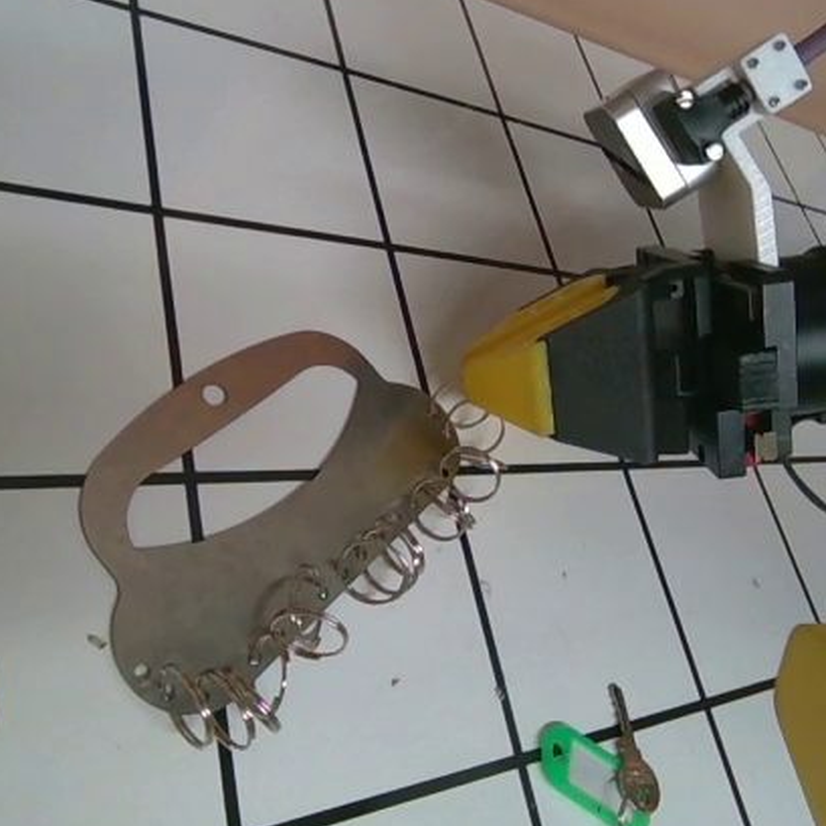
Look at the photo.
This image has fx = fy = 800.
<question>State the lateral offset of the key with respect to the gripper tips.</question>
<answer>right 9.1 cm</answer>
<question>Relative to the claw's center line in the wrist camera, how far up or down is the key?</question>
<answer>down 18.0 cm</answer>
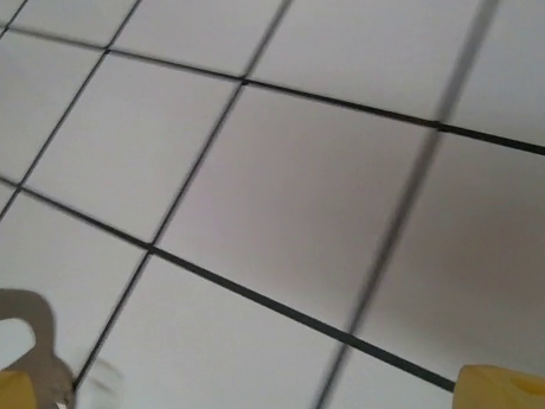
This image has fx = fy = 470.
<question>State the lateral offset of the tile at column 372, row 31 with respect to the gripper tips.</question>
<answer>right 6.7 cm</answer>
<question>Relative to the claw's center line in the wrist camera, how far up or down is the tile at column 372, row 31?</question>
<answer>up 5.3 cm</answer>
